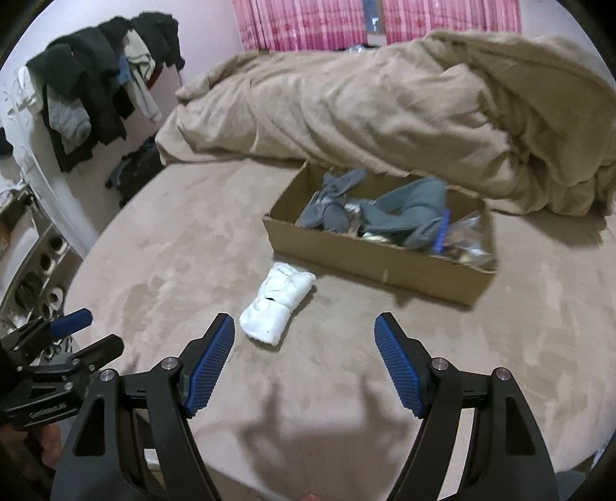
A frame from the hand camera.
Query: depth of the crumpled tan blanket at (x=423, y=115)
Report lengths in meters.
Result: 0.277 m
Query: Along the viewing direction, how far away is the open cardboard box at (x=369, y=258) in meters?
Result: 0.225 m
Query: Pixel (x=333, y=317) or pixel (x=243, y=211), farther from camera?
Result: pixel (x=243, y=211)
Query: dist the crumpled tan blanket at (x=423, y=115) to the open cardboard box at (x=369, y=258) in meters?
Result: 0.244 m
